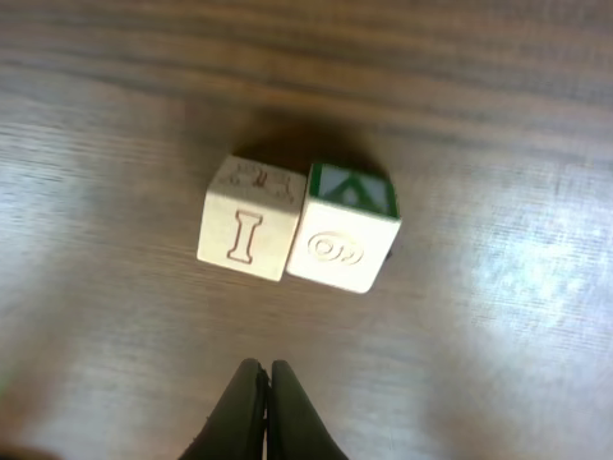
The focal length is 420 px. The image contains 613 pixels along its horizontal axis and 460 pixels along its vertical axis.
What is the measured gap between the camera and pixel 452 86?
0.134 meters

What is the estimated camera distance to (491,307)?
180 mm

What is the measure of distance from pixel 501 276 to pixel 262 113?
11.3 cm

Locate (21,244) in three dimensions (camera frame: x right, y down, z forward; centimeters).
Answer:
(-14.1, 0.7, 19.1)

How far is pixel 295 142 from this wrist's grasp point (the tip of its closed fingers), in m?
0.086

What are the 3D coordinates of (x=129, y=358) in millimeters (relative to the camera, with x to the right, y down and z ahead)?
(-102, 74, 229)

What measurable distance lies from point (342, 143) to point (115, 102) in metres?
0.085

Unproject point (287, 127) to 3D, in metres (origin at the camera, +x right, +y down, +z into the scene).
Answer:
(-0.007, -0.036, 0.146)

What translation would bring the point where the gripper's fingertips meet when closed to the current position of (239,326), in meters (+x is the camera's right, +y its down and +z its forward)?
(-0.023, 0.013, 0.110)

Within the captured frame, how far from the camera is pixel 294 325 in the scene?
0.655 ft

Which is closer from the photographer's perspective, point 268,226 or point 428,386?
point 268,226

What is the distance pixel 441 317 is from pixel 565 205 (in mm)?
66

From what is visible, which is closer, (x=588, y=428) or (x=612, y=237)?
(x=612, y=237)

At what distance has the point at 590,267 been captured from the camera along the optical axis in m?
0.165

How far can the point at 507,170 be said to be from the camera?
148 millimetres

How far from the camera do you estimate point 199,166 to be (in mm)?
158

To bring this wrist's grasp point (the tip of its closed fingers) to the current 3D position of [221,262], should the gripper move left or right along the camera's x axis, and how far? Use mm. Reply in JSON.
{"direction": "left", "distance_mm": 20}

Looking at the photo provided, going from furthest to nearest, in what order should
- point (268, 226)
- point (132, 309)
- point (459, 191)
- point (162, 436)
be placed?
point (162, 436)
point (132, 309)
point (459, 191)
point (268, 226)

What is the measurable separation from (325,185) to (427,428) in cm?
16.4

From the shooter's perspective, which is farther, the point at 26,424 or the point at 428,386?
the point at 26,424

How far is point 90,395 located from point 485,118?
0.272 m

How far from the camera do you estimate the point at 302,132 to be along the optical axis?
0.482 ft

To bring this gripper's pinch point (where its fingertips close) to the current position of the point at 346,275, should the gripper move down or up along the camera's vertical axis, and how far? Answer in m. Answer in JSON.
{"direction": "up", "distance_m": 0.019}

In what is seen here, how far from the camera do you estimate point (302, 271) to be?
0.141 meters

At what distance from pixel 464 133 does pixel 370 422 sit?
16.7 centimetres

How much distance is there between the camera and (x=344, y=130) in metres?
0.145

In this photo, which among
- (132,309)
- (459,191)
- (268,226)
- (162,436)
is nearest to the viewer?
(268,226)
